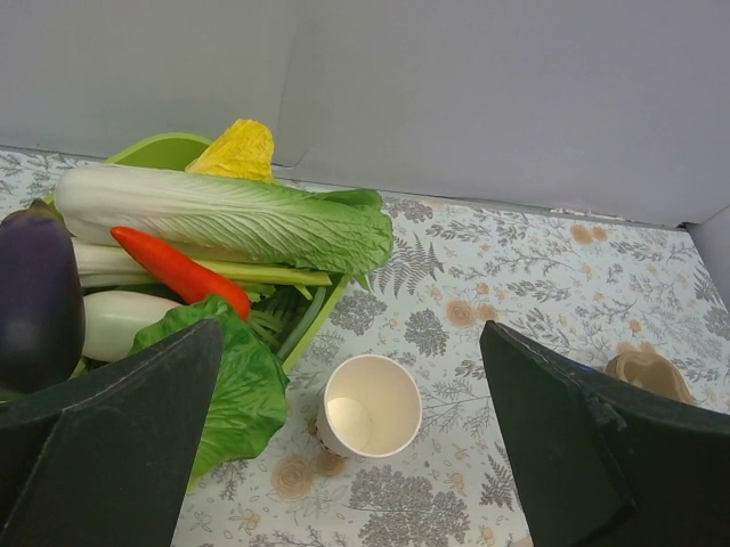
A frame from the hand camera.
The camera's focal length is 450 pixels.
The 3D distance between point (407, 38) and point (424, 206) comes to 25 cm.
The camera's distance to point (654, 262) is greater than its distance to point (48, 325) by 45 cm.
The segment joining point (654, 262) and point (421, 150) has a length of 45 cm.
